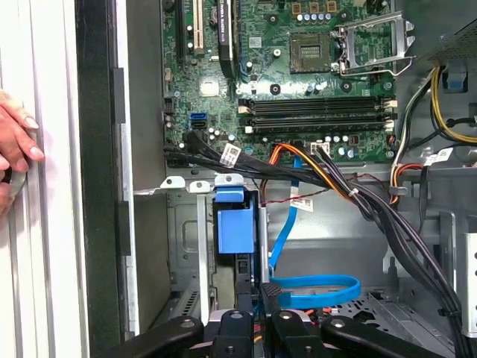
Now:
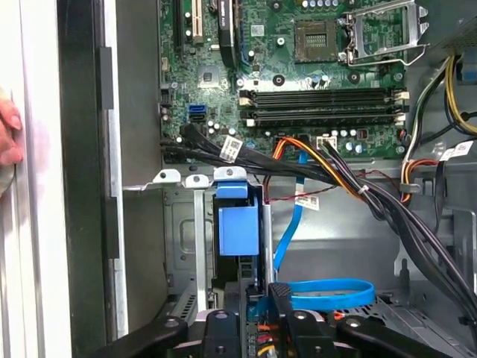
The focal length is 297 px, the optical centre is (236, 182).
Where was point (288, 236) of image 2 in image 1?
[284, 236]
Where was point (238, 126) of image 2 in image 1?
[237, 132]
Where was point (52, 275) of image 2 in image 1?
[61, 273]
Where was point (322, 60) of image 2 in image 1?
[316, 70]
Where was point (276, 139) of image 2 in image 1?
[272, 144]
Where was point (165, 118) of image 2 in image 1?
[168, 125]
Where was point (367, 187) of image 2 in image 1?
[356, 190]
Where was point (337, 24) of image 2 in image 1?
[330, 37]
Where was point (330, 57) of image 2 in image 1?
[324, 67]
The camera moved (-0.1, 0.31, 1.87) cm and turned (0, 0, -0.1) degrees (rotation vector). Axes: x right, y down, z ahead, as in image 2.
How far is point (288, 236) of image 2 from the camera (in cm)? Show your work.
Match in image 1: (284, 236)
Lens distortion: small
Without the rotation = (284, 236) rotated by (0, 0, 0.1) degrees = (284, 236)
Parallax in x = 284 - 288 = -4 px, too small to triangulate
Depth by eye: about 24.7 cm
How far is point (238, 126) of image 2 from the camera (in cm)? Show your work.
Match in image 1: (237, 132)
Lens distortion: small
Without the rotation = (237, 132) rotated by (0, 0, 0.1) degrees = (237, 132)
Parallax in y = 132 - 126 = 6 px, too small to triangulate
Depth by eye: about 29.6 cm
